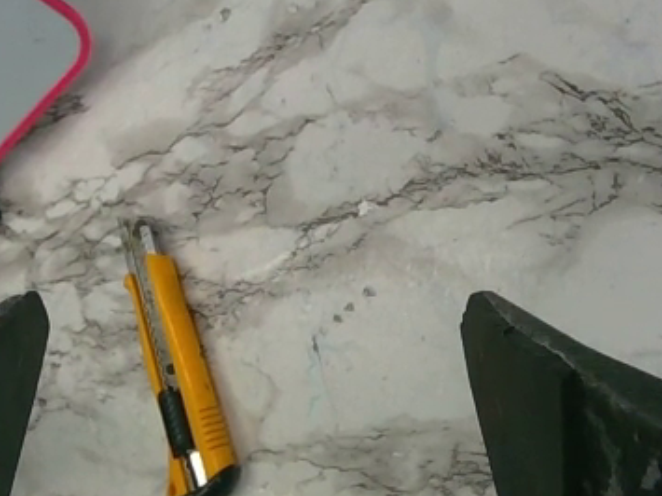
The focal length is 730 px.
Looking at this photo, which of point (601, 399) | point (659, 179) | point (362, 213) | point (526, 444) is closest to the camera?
point (601, 399)

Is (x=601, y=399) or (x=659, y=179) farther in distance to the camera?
(x=659, y=179)

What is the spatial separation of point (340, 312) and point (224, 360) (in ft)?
0.22

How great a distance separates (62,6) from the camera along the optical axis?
1.193ft

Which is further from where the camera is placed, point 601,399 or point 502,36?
point 502,36

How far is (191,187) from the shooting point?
0.38m

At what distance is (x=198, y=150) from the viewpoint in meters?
0.38

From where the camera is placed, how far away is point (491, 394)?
0.439ft

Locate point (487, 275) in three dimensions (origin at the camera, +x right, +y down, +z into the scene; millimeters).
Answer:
(63, 11, 303)

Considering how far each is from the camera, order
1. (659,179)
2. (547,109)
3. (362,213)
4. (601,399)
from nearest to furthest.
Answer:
1. (601,399)
2. (659,179)
3. (547,109)
4. (362,213)

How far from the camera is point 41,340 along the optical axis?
0.15 meters

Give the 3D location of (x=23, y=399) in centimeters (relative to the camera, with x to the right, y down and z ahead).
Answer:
(-5.8, 2.9, 13.6)

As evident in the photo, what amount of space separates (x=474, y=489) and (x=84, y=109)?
292 mm

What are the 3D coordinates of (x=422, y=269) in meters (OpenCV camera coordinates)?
(0.038, 0.009, 0.315)

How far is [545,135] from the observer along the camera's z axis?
298 millimetres

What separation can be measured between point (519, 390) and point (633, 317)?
0.589ft

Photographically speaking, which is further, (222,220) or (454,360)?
(222,220)

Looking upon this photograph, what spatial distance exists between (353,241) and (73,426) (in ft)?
0.63

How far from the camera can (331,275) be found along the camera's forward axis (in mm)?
334

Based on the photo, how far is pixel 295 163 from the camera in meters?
0.35

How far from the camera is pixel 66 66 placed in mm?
386

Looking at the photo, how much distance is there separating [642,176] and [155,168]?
0.776ft

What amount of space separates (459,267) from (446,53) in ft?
0.31
